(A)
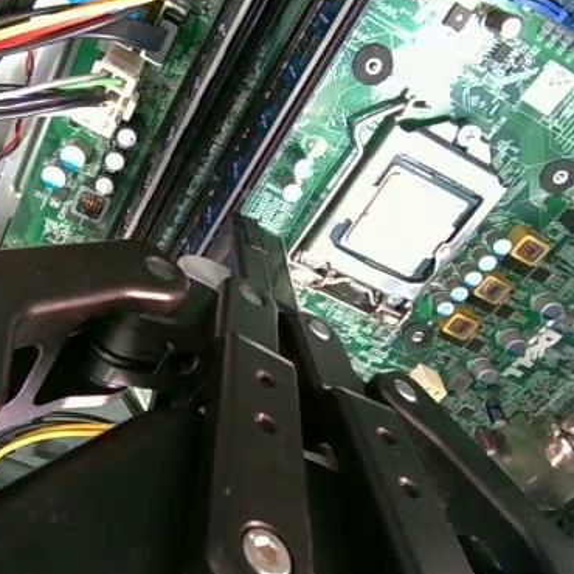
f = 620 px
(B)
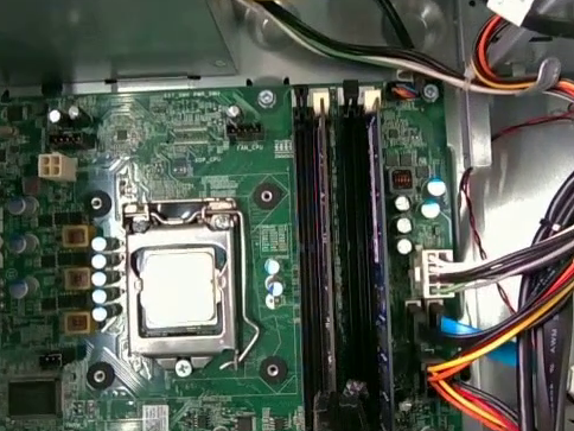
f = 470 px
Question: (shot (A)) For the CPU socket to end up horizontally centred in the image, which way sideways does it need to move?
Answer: Left.

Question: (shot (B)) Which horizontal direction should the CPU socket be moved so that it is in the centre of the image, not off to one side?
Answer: Right.

